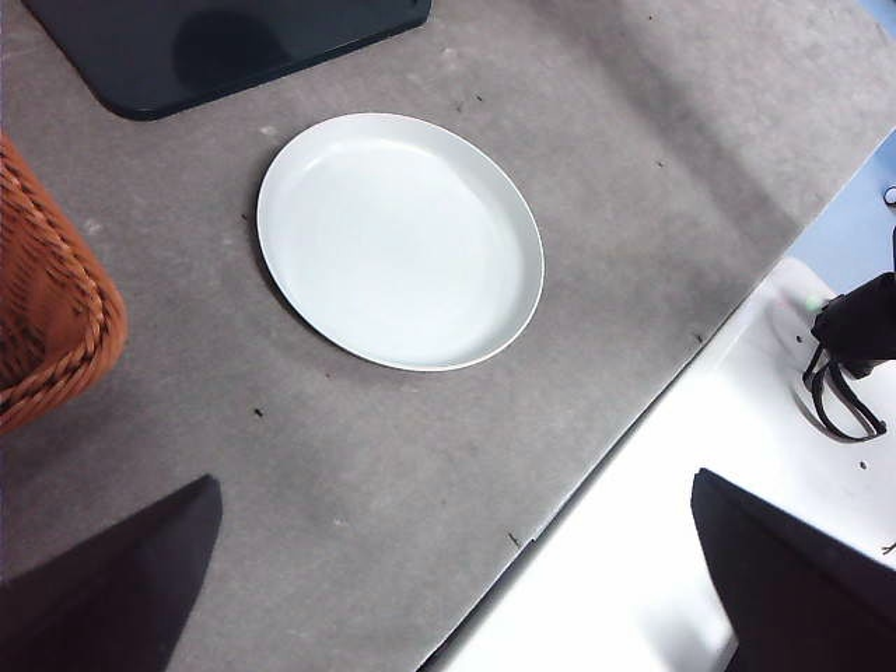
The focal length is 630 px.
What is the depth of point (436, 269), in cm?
41.7
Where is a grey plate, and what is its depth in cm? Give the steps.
Pixel: (399, 237)
Opposite edges: (270, 164), (529, 320)
Size in the image = √((529 - 270)² + (320 - 164)²) = 302 px
True size ≈ 18.9 cm
Distance from the camera = focal length · true size / size in the image = 630 · 18.9 / 302 = 39.4 cm
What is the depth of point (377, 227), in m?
0.413
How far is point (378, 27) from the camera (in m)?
0.482
